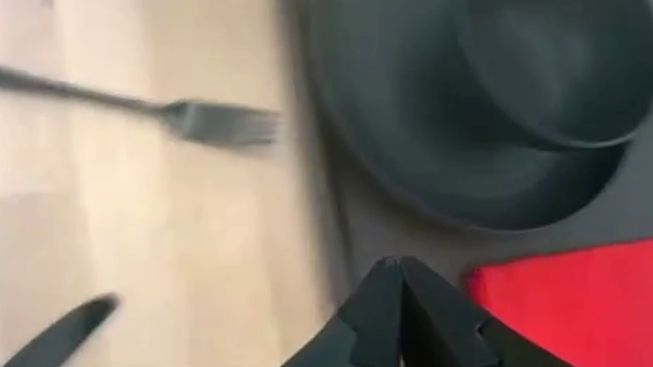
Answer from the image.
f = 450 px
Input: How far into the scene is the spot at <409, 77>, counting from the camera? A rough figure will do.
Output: about 316 millimetres
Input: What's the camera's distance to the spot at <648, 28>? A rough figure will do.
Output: about 276 millimetres
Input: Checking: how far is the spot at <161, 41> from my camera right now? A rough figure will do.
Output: about 292 millimetres
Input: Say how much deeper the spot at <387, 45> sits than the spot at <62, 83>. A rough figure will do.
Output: about 45 millimetres
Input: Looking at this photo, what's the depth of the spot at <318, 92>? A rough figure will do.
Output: about 280 millimetres
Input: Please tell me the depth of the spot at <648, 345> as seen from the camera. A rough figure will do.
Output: about 301 millimetres
